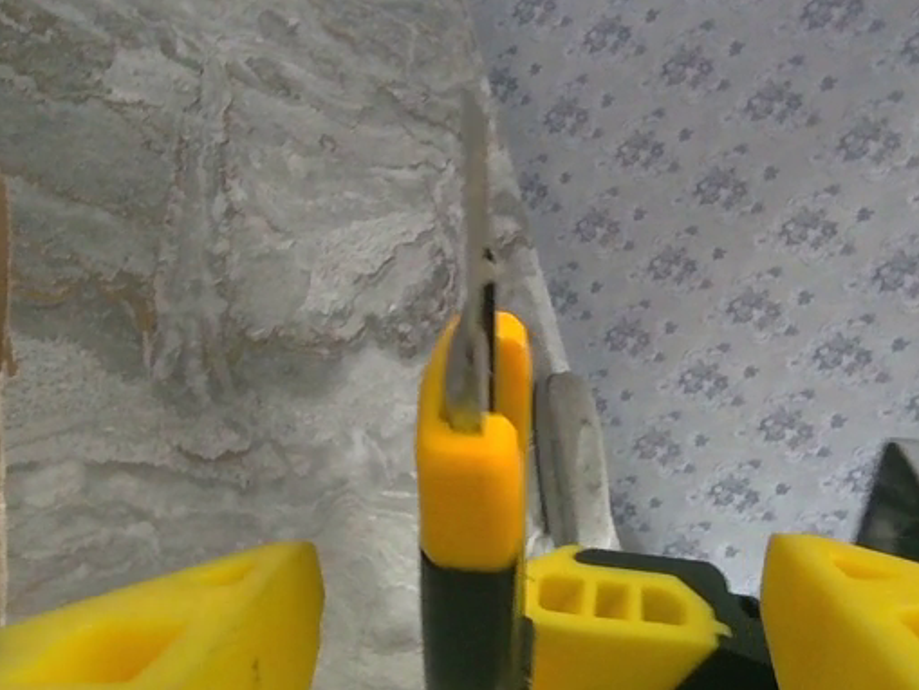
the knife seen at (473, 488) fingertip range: 2.0 centimeters.
